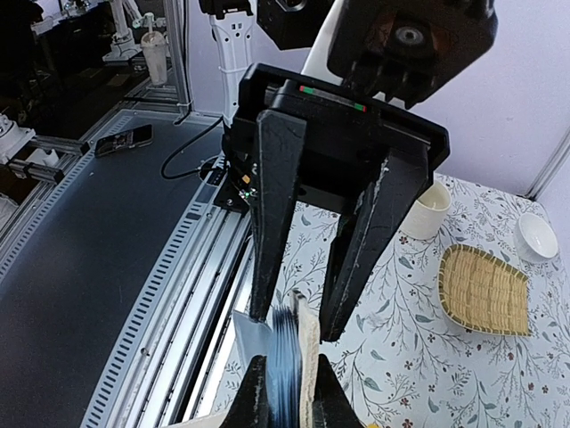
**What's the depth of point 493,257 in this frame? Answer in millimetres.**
483 mm

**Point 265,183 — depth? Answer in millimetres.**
111 mm

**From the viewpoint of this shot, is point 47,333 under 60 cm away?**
yes

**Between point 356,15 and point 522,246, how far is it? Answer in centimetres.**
63.4 cm

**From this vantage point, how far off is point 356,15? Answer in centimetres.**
6.6 cm

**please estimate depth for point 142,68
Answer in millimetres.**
1055 mm

